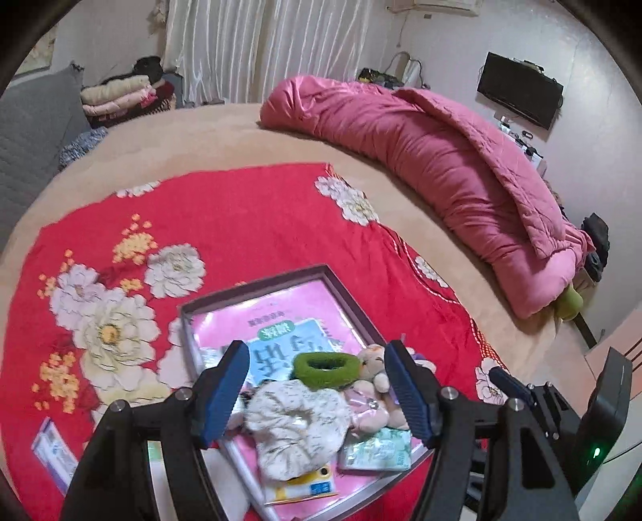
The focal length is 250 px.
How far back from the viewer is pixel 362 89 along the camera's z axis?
2.739 feet

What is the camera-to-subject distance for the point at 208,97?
1811mm

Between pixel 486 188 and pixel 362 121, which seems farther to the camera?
pixel 362 121

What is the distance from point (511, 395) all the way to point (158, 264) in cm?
51.0

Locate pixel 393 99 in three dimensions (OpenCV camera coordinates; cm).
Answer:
(29.7, -71.6, 75.4)

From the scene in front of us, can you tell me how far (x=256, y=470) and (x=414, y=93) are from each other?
0.94 metres

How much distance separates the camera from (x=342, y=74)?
2223 mm

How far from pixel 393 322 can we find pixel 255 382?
0.713ft

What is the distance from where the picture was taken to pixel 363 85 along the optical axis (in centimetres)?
89.3

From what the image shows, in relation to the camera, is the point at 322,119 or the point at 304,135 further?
the point at 304,135

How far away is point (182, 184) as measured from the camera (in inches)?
18.97

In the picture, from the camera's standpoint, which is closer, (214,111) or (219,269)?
(219,269)

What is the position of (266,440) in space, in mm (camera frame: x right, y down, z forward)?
(-47, 147, 186)

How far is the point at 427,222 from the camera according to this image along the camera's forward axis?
1.957 feet

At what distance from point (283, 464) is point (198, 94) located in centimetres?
281.3

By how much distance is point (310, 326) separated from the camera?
0.33 m

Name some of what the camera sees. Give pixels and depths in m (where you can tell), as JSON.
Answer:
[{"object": "green fuzzy scrunchie", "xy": [326, 366]}, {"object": "cream floral scrunchie", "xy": [295, 423], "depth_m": 0.196}, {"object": "rolled pink quilt", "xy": [441, 160], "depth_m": 0.542}, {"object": "green tissue pack", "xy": [377, 451], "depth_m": 0.206}, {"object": "shallow box", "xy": [345, 295], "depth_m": 0.349}]

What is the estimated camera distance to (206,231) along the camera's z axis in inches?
16.39
